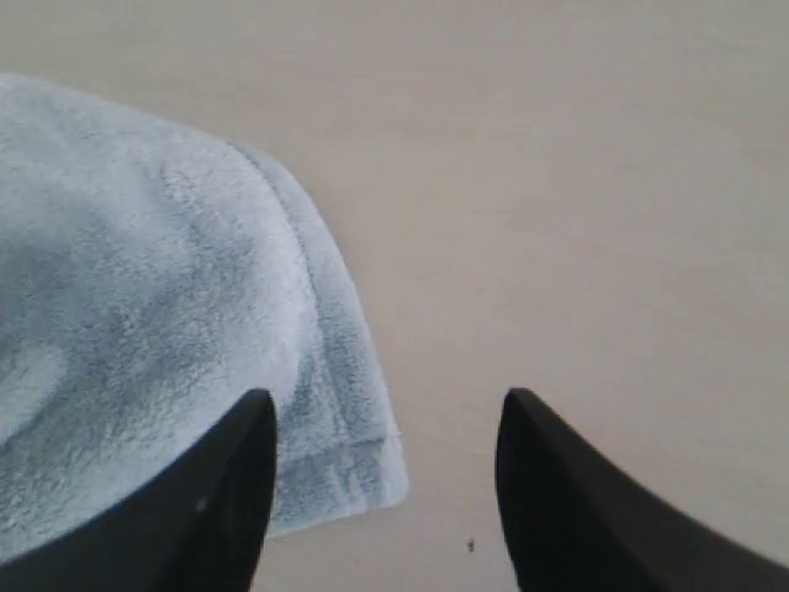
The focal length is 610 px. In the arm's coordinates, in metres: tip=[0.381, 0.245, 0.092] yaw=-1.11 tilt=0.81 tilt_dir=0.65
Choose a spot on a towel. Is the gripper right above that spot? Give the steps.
Towel: pixel (149, 284)
Spot straight below the gripper: (440, 486)
Error right in the picture ≈ -0.108 m
Error up in the picture ≈ 0.074 m
Picture right, in the arm's axes = (cos(yaw), sin(yaw)) = (cos(-1.11), sin(-1.11)) = (0.445, -0.896)
Picture up, in the arm's axes = (-sin(yaw), cos(yaw)) = (0.896, 0.445)
Move = error right × picture right + error up × picture up = -0.108 × (0.445, -0.896) + 0.074 × (0.896, 0.445) = (0.018, 0.130) m
Target = tip + move = (0.381, 0.245) + (0.018, 0.130) = (0.399, 0.375) m
Distance to move = √(0.018² + 0.130²) = 0.131 m
Lined up (within 0.02 m)? 0.131 ≥ 0.02, so no
